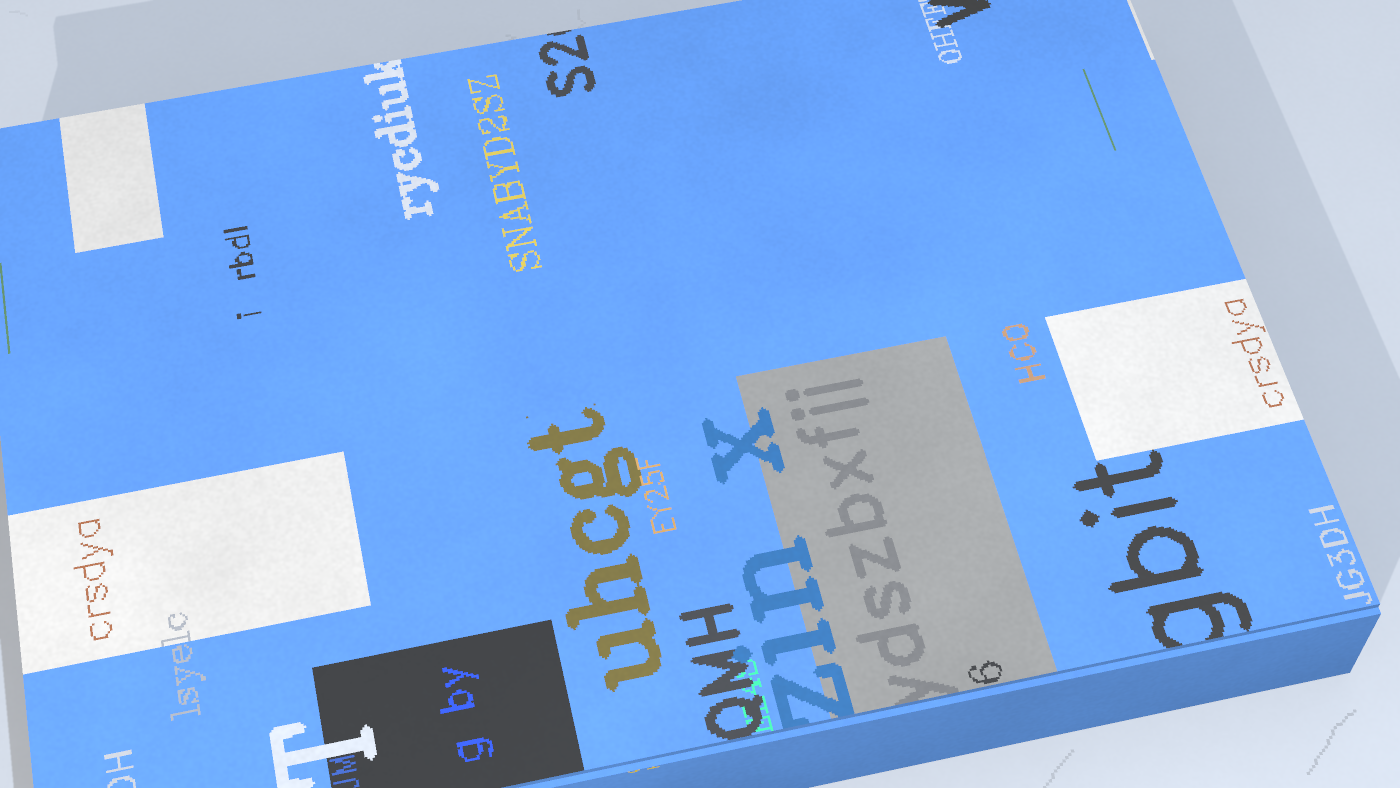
camera depth of point 1149,324:
35.9 centimetres
point 994,220 distance from lens:
36.8 centimetres
point 1138,94/point 94,763 closer to camera:
Point 94,763
depth of point 908,373:
35.4 centimetres
lens-to-point 559,469 distance:
34.6 centimetres
viewer distance to point 675,292:
36.1 centimetres
